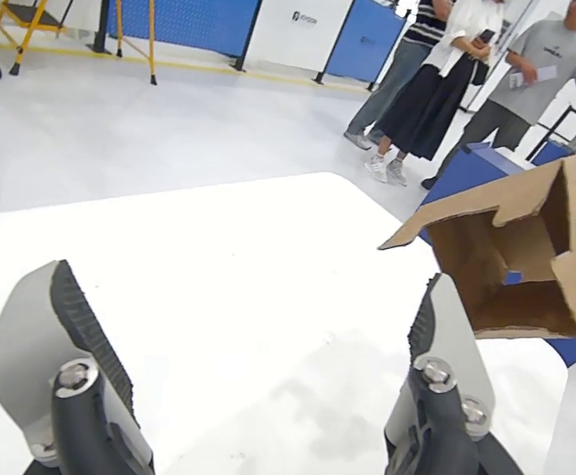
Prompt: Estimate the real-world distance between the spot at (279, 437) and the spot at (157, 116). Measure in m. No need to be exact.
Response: about 2.31 meters

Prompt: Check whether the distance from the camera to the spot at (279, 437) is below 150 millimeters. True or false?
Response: false

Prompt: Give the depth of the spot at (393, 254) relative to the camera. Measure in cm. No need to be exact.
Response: about 68 centimeters

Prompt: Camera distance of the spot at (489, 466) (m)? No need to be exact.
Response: about 0.08 meters

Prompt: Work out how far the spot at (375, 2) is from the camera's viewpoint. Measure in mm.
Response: about 4420 millimeters

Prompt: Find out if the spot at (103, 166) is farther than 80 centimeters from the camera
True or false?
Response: true

